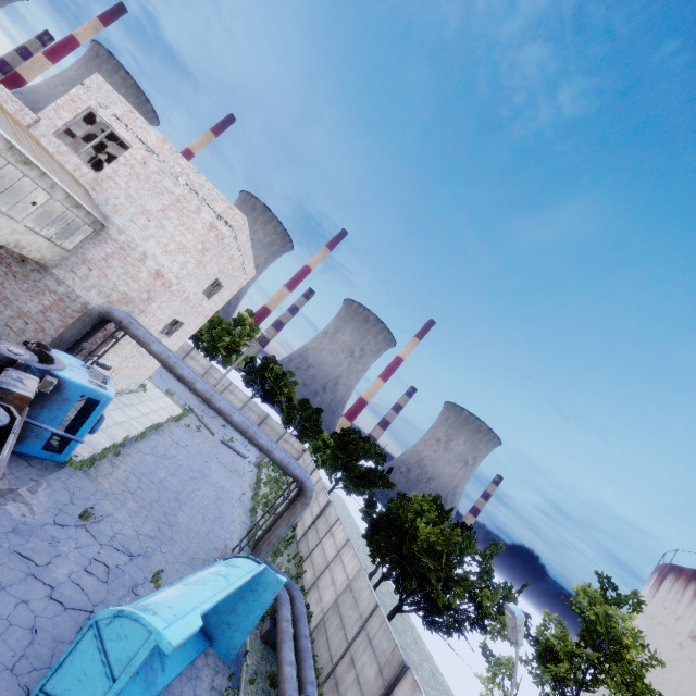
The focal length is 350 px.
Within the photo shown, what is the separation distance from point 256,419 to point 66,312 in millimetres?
27602

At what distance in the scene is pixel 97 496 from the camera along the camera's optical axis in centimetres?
1299

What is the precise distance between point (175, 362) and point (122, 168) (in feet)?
33.1

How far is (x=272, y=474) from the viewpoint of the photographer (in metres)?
36.1

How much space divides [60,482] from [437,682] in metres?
26.3

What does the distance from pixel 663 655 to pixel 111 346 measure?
85.0 metres

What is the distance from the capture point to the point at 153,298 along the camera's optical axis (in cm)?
1659

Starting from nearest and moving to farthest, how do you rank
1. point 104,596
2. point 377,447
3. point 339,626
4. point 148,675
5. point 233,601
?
point 148,675, point 104,596, point 233,601, point 339,626, point 377,447

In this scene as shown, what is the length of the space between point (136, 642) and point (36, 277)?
16.1 metres

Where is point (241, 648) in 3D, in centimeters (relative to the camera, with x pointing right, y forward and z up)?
(-370, 1213, -1048)

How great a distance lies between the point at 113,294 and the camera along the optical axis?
53.3 ft

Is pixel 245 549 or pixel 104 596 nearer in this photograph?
pixel 104 596

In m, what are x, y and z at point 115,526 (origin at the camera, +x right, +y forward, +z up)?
(-8.27, 12.40, -6.37)

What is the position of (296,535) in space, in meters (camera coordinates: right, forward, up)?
(-3.77, 25.41, -13.70)

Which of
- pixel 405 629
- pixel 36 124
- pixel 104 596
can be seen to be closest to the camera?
pixel 104 596

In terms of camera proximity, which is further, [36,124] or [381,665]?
[36,124]

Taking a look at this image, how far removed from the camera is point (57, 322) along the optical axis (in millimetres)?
15664

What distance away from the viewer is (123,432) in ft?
61.7

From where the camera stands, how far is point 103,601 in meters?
9.59

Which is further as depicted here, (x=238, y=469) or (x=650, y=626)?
(x=650, y=626)

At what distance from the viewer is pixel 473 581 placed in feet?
53.5

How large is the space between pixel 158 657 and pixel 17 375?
8414mm

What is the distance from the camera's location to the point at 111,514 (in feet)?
41.8
